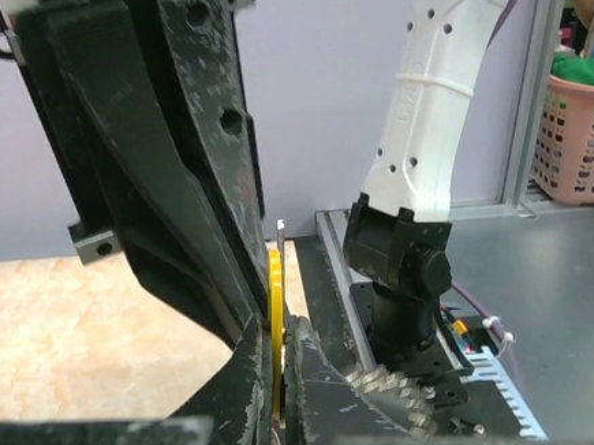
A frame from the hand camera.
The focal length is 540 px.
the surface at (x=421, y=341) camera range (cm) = 50
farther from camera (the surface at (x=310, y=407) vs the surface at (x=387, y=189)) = surface at (x=387, y=189)
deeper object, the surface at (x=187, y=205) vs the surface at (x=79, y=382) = surface at (x=79, y=382)
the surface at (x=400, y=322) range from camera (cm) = 49
